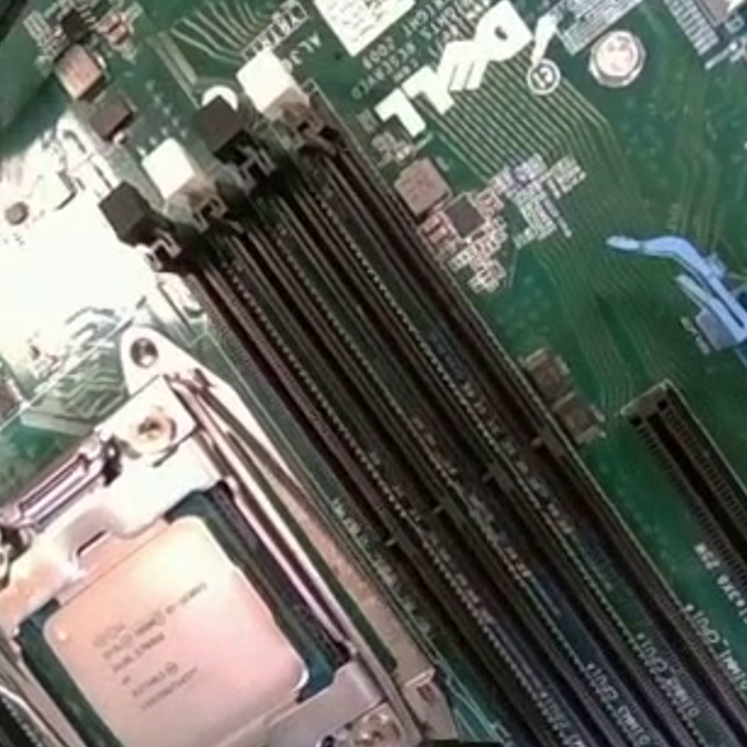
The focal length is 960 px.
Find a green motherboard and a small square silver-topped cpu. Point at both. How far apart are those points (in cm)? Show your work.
Green motherboard: at (563, 88), depth ≈ 15.1 cm
Small square silver-topped cpu: at (173, 648), depth ≈ 17.9 cm
Gap in the image plane ≈ 11.5 cm
Depth gap = 17.9 − 15.1 = 2.8 cm
Straight-line distance = √(gap in the image plane² + depth gap²) = √(11.5² + 2.8²) = 11.8 cm
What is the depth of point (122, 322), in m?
0.176
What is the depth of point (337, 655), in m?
0.176
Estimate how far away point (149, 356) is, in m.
0.177
